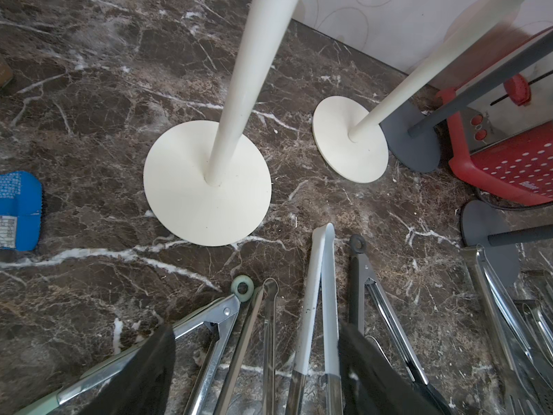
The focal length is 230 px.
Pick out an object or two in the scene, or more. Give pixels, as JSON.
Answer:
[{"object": "black ring", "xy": [356, 244]}, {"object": "pale green ring", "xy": [242, 287]}]

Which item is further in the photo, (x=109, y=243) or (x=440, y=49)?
(x=440, y=49)

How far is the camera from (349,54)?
438 millimetres

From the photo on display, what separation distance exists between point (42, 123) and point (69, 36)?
10.6 cm

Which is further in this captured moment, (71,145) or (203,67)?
(203,67)

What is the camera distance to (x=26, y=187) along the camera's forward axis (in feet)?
0.575

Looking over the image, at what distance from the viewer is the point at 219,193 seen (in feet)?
0.821

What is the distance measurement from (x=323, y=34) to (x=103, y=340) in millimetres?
516

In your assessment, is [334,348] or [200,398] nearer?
[200,398]

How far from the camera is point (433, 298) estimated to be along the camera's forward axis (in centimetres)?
34.4

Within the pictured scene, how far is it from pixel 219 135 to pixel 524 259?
23.29 inches

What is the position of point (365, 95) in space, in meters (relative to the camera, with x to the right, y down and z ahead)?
(0.154, -0.183, 0.421)

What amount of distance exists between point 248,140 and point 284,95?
105mm

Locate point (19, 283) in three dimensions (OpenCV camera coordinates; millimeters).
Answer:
(-201, 55, 163)

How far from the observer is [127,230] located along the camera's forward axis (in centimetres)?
20.5

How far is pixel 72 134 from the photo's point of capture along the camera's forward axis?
20.7 centimetres

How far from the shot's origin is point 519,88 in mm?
366

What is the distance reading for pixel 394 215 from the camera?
0.361 m
